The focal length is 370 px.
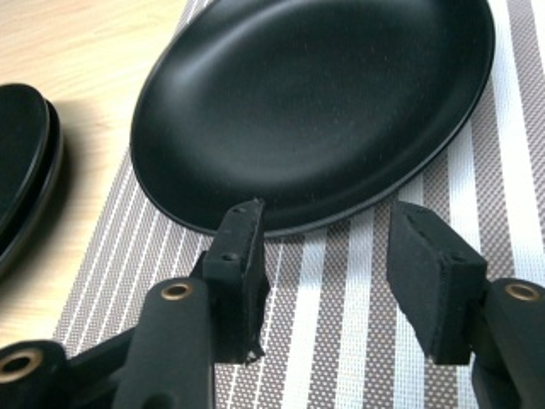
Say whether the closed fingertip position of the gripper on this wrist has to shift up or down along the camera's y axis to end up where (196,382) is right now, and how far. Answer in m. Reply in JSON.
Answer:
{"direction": "down", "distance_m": 0.018}

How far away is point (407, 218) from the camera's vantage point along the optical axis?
0.086 metres

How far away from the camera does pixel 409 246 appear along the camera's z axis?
0.272ft

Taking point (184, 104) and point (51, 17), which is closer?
point (184, 104)

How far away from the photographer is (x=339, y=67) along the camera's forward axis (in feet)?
0.717

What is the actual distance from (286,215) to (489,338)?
116 mm

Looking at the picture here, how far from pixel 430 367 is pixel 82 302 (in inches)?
7.72

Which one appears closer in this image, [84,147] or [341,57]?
[341,57]

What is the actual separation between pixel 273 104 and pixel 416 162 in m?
0.107

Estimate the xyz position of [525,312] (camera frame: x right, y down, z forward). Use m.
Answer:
(0.042, 0.018, 0.059)

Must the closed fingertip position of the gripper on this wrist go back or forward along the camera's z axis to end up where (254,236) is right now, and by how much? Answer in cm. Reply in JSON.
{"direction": "back", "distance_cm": 2.7}

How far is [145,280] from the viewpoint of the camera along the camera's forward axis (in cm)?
21.6

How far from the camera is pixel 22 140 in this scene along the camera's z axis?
306mm

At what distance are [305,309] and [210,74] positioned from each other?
178mm

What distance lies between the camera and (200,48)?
0.269 metres

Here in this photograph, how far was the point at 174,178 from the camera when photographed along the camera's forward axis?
21.7 cm

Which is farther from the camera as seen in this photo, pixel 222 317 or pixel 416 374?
pixel 416 374

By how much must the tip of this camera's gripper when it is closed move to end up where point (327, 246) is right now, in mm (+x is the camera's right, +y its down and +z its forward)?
(12, 14, 67)

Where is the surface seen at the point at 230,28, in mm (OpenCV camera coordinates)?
(-30, -129, 272)

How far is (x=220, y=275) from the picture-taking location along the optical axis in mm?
73

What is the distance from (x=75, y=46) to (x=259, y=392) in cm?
40.0

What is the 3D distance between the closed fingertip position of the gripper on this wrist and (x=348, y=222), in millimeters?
71

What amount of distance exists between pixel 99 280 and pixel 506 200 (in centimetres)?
22.5

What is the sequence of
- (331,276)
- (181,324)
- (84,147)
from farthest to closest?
(84,147), (331,276), (181,324)

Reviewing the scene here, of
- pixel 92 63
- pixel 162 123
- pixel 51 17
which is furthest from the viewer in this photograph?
pixel 51 17

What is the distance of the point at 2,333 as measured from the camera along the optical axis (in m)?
0.244

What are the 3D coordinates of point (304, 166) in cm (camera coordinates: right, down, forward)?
(1.7, -2.0, 19.8)
